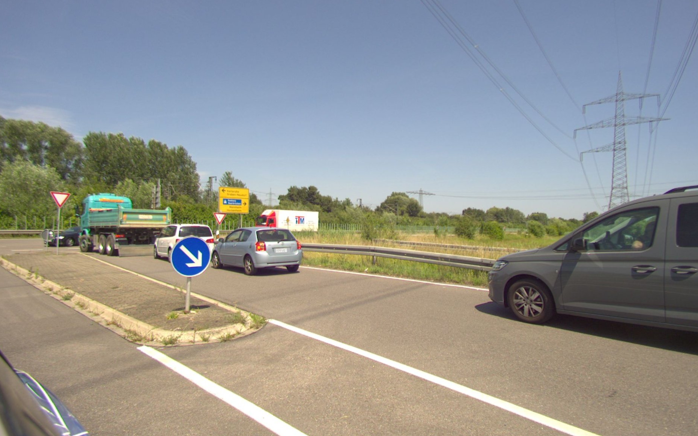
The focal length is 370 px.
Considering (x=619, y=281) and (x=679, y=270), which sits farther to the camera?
(x=619, y=281)

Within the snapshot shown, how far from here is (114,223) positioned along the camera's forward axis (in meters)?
18.7

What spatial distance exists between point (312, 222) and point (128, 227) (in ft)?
109

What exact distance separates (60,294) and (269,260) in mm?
4815

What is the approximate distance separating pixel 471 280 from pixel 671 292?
5209mm

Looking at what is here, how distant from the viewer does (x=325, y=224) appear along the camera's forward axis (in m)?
70.6

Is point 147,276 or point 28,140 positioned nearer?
point 147,276

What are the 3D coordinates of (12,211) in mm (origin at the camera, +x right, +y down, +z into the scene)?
(-30921, -570, 34229)

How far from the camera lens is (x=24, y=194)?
35.6 metres

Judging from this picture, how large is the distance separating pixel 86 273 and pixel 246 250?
481 centimetres

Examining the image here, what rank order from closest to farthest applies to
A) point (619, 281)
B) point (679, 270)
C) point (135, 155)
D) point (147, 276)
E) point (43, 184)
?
point (679, 270) < point (619, 281) < point (147, 276) < point (43, 184) < point (135, 155)

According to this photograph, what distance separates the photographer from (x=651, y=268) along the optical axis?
4.37m

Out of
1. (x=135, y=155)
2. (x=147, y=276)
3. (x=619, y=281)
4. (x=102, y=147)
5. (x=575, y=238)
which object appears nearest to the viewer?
(x=619, y=281)

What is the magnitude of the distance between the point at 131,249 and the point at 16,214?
2489cm

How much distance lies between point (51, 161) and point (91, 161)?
24.7ft

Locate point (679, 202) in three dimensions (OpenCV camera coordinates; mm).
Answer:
(3722, -167, 4232)

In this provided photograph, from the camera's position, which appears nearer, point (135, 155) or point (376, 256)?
point (376, 256)

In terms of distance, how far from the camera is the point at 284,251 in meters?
11.4

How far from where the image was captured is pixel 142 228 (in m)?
19.3

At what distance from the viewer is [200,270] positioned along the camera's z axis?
1315 cm

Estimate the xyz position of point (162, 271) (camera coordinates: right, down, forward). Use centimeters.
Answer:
(-630, 177, 1263)

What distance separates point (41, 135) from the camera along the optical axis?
66249 millimetres

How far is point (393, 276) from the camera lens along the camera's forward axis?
10.9 meters
